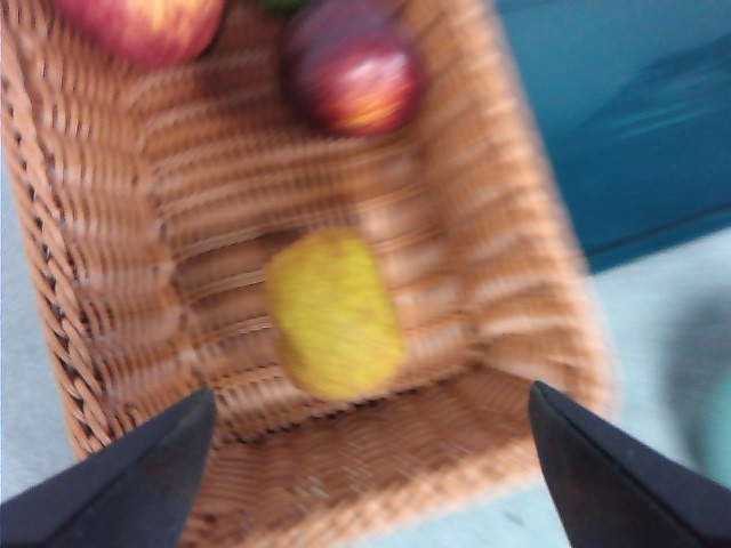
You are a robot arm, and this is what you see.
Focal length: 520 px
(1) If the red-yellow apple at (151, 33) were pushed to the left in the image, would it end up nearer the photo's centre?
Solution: No
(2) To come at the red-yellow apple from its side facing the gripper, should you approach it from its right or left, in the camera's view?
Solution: Right
